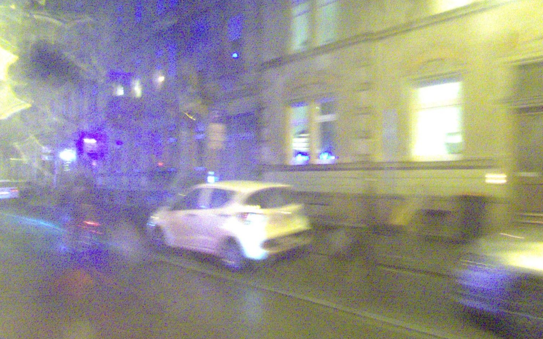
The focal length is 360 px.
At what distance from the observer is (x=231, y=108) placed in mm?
13660

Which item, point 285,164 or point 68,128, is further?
point 68,128

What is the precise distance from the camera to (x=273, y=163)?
11.9m

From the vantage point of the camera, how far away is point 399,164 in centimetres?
885

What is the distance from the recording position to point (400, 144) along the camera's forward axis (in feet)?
29.3

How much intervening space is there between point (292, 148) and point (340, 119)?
84.5 inches

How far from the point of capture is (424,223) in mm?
8524

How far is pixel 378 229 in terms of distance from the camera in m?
8.84

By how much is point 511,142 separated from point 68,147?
27520 millimetres

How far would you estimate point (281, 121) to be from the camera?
1168 centimetres

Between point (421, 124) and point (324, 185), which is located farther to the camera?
point (324, 185)

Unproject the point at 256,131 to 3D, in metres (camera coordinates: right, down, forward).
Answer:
(-0.49, -1.26, 12.49)

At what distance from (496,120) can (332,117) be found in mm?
4285

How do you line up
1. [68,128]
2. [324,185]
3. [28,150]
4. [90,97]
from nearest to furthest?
1. [324,185]
2. [90,97]
3. [68,128]
4. [28,150]

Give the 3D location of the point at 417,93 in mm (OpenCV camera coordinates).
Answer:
(3649, -1843, 8874)

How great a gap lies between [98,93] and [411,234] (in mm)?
20690

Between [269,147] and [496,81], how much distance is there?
673cm

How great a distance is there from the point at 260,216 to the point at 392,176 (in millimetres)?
3988

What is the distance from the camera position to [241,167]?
44.4 feet

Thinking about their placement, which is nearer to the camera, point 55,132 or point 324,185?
point 324,185

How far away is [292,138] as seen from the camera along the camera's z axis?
460 inches

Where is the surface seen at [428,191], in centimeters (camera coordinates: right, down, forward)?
(374, 51, 843)

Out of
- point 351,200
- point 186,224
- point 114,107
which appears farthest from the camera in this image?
point 114,107
